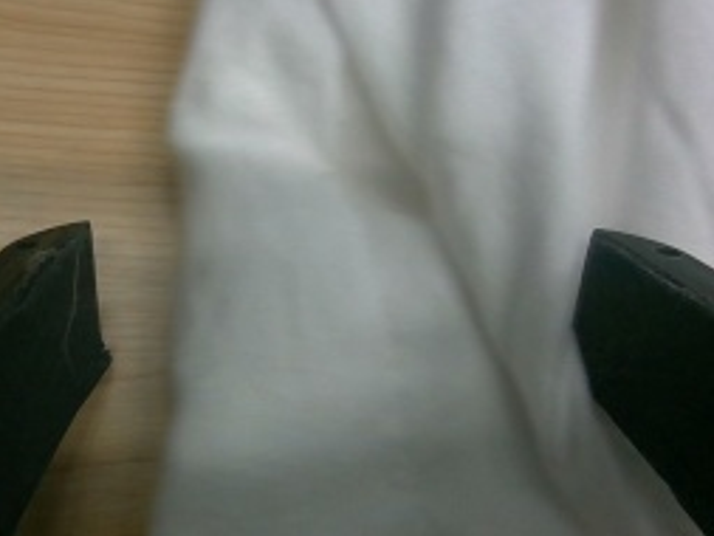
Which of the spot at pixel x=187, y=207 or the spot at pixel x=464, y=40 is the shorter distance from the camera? The spot at pixel x=187, y=207
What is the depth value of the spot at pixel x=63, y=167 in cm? 11.9 cm
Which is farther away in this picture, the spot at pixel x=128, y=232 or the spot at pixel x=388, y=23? The spot at pixel x=388, y=23
